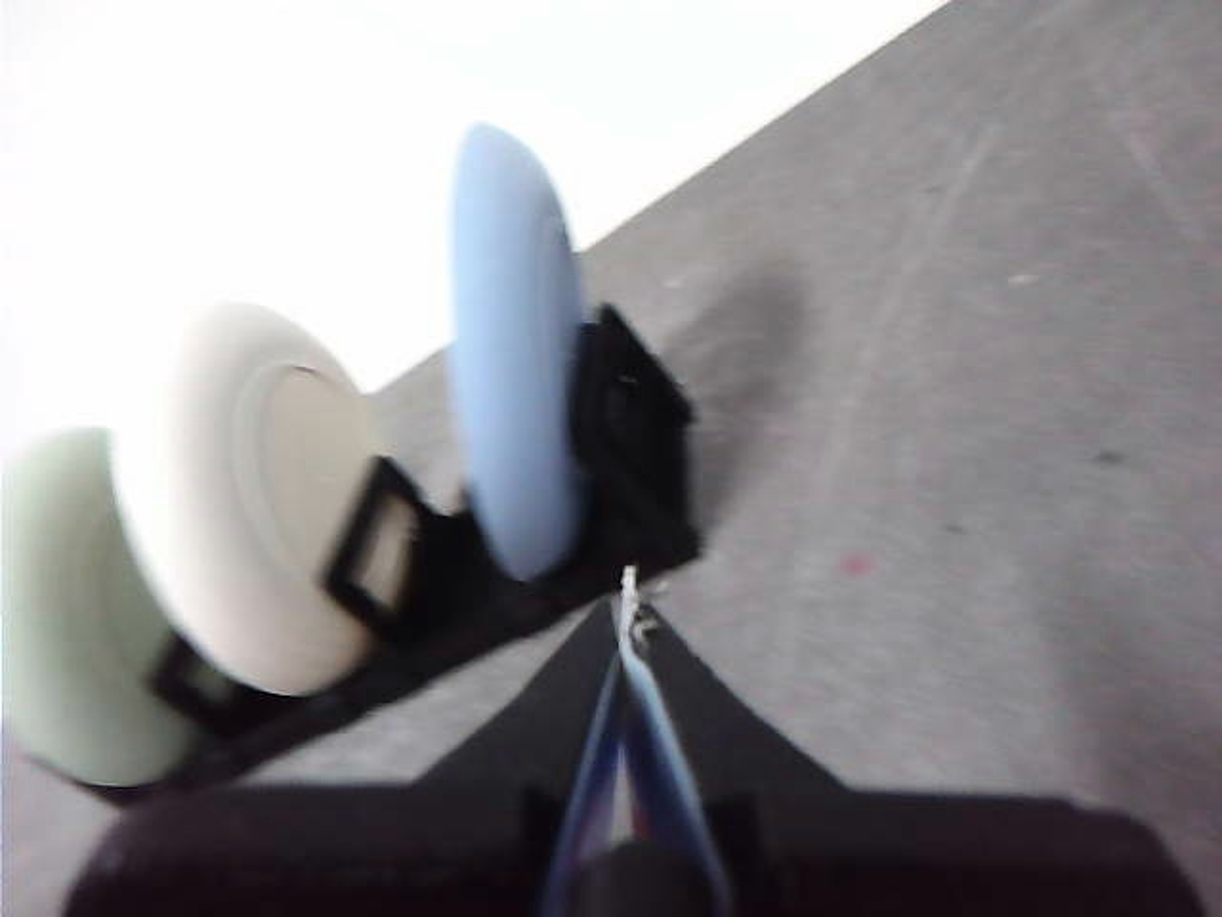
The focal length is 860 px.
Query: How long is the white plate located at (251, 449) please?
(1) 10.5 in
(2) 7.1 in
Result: 2
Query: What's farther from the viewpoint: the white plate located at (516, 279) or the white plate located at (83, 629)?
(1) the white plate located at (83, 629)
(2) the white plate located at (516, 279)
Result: 1
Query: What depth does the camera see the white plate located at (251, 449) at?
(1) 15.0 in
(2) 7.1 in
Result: 1
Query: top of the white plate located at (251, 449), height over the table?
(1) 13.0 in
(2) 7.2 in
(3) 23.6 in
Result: 2
